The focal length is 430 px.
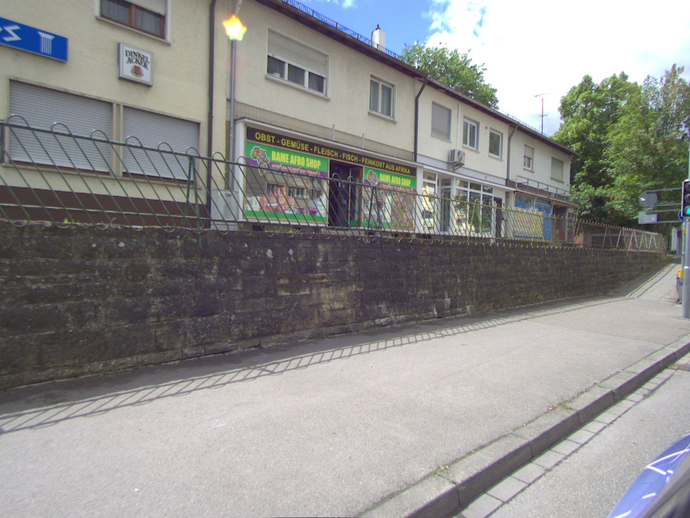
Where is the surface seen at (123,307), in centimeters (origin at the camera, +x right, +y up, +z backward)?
(-227, -48, -426)

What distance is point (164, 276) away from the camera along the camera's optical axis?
4657 mm

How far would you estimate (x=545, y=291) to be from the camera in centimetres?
1222

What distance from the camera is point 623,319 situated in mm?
9543

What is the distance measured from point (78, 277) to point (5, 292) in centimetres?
59

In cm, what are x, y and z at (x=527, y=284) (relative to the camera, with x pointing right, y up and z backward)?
(470, -62, -1142)

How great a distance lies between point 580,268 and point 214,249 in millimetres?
12967

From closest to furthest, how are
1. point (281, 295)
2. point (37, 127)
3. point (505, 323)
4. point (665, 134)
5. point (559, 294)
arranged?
1. point (37, 127)
2. point (281, 295)
3. point (505, 323)
4. point (559, 294)
5. point (665, 134)

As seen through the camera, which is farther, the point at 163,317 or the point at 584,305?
the point at 584,305

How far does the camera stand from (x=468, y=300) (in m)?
9.18

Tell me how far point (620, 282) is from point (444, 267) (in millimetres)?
12253

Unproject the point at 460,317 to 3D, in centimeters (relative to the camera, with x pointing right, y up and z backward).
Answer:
(222, -109, -845)

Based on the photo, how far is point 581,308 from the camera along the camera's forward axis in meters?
10.8

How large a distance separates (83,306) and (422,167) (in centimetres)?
1462

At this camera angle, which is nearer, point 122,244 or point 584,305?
point 122,244

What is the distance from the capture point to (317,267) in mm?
6257

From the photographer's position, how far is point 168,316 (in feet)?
15.1

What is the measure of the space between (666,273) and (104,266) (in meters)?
23.4

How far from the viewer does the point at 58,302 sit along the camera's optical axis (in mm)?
3897

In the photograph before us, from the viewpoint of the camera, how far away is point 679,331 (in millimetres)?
8260

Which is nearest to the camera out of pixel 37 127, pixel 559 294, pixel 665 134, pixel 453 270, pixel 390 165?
pixel 37 127

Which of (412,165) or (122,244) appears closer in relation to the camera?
(122,244)

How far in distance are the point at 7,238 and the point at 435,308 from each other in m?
6.72
